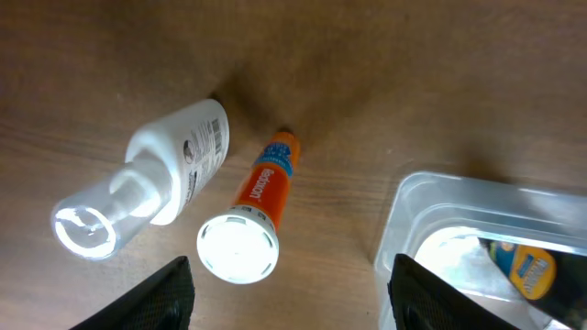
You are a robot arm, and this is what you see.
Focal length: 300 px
Prompt: In an image editor, if I drag the gripper horizontally until it overlaps the white bottle seen at (178, 146), which direction, right or left, do I drag?
Response: left

Prompt: From the camera's point of view, which way should the gripper move to reach the white bottle seen at (178, 146), left or right?
Response: left

